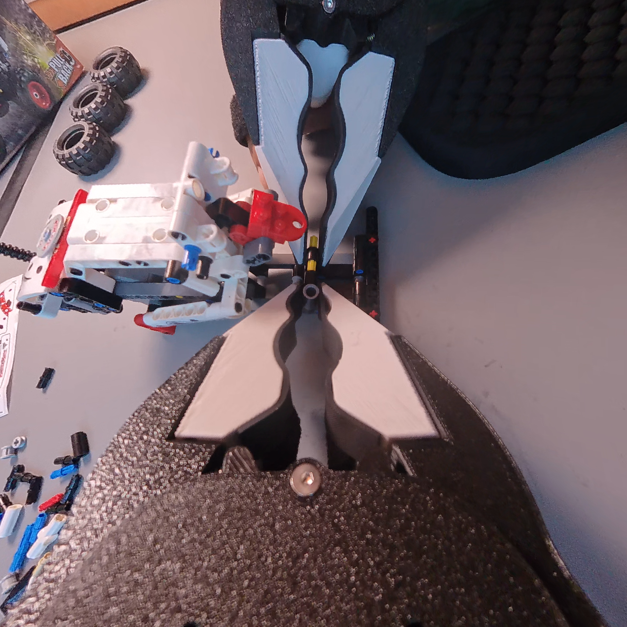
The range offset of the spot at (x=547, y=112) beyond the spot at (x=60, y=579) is 112 millimeters.
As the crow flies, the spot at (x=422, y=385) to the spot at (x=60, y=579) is 84 millimeters.
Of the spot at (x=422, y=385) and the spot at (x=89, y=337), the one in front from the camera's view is the spot at (x=422, y=385).
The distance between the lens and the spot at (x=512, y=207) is 163 millimeters.
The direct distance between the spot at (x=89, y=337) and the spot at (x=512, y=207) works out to 319 millimeters.
